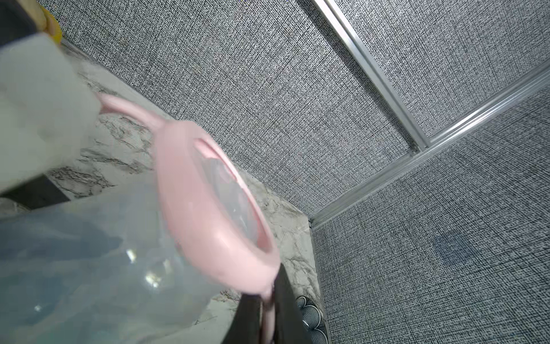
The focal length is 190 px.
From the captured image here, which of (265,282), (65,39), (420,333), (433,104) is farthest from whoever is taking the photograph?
(433,104)

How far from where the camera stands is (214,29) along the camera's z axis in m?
0.485

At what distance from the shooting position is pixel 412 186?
64.9 centimetres

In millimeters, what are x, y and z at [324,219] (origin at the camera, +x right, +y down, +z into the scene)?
(232, 200, 793)

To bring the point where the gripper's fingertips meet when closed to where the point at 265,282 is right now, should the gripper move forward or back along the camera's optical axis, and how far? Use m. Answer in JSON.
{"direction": "back", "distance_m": 0.026}

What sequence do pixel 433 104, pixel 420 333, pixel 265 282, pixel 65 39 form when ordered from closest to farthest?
pixel 265 282 → pixel 420 333 → pixel 65 39 → pixel 433 104

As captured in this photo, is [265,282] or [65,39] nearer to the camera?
[265,282]

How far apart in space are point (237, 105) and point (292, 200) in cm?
38.2

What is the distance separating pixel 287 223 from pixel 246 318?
2.069 ft

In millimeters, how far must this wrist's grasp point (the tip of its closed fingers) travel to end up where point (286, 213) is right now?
623

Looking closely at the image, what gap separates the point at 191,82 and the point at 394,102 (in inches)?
22.68

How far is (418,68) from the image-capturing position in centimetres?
51.7

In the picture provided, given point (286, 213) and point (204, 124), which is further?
point (286, 213)

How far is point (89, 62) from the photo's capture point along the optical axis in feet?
1.590

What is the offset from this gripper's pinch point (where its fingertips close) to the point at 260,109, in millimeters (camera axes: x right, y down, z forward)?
(-22, -209, 472)

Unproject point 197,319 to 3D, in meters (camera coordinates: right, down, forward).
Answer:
(-0.118, 0.240, 0.324)

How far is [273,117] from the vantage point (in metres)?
0.577

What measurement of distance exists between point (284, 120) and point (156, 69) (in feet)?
1.239

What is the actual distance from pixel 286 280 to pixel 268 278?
0.060 ft

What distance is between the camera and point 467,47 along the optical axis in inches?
19.44

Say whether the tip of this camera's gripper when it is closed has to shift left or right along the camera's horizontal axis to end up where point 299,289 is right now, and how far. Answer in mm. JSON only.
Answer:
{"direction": "right", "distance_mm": 88}

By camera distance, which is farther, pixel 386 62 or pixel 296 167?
pixel 296 167

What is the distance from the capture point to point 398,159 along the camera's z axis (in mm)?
661

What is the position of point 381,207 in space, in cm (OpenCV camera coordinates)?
(40.6, 13.6, 68.3)

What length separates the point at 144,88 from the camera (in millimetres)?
554

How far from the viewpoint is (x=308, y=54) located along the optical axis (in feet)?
1.635

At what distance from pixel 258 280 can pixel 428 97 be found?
0.720m
